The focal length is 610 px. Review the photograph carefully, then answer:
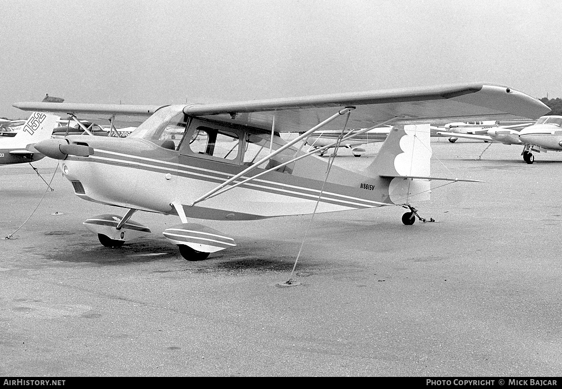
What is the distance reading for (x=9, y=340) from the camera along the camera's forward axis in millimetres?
4297

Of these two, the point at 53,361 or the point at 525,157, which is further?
the point at 525,157

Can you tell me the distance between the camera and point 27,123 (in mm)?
16844

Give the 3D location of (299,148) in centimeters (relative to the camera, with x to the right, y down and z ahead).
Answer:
(26, -63, 850)

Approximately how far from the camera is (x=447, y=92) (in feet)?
19.6

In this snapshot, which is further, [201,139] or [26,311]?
[201,139]

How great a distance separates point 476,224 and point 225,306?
6537 millimetres

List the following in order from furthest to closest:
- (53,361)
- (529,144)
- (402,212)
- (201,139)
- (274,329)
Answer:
(529,144) > (402,212) > (201,139) > (274,329) > (53,361)

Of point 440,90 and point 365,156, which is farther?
point 365,156

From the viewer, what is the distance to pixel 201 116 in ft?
26.3

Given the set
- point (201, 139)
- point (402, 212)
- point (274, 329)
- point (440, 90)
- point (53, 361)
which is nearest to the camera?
point (53, 361)

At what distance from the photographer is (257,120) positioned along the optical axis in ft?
27.7

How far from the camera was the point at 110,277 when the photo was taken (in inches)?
261

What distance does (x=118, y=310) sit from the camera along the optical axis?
5230mm

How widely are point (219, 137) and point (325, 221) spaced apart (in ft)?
11.5

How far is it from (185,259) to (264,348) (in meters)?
3.63

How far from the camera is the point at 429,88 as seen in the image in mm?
6203

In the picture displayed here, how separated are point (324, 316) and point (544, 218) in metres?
7.49

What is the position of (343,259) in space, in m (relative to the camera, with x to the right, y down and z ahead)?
(0.79, 0.83, 7.76)

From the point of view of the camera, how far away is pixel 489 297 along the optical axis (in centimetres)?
571

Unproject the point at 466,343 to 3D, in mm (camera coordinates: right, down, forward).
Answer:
(1318, 1062, 4344)

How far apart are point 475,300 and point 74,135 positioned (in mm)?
4946

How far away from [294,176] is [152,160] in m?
2.29
